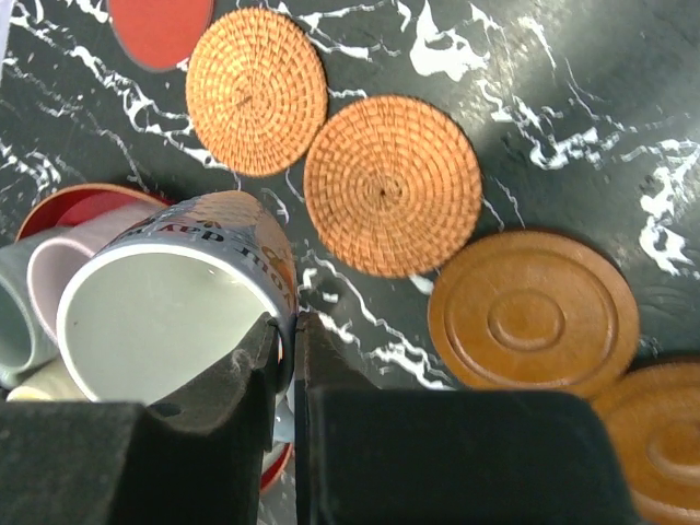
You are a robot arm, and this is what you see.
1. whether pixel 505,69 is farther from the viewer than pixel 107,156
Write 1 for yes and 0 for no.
0
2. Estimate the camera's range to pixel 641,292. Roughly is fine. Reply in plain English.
It's about 26 cm away.
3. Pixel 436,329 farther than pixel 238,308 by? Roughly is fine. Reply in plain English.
Approximately 11 cm.
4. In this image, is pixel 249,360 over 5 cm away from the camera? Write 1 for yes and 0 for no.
1
